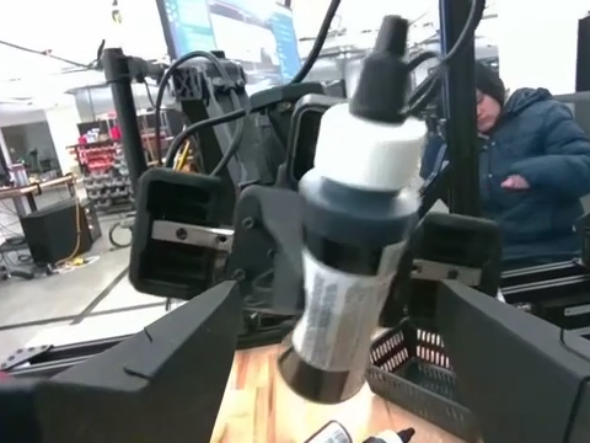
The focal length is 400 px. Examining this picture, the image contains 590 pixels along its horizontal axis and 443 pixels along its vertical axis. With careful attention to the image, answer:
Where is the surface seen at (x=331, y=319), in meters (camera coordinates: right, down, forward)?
(0.010, 0.028, 0.114)

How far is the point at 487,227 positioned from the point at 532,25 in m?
4.17

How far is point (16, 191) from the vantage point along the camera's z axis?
3.95 meters

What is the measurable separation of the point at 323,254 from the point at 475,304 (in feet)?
0.13

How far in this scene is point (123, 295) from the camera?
121.57 inches

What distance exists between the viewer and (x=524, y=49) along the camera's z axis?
3.49 m

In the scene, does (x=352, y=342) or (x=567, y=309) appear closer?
(x=352, y=342)

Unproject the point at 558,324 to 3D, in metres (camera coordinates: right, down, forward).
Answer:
(0.417, 0.162, 0.612)

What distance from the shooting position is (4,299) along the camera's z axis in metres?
3.37

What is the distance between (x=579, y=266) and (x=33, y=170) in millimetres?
5072

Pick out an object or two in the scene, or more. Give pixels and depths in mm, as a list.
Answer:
- bottle [344,234]: 101 mm
- person [523,161]: 1229 mm

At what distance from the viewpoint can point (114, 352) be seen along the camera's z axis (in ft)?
0.22

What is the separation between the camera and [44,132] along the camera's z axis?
4.42m

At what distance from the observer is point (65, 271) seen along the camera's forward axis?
152.45 inches

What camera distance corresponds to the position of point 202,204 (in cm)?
20.6

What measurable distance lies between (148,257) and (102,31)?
4784mm

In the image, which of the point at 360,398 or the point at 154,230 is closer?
the point at 154,230
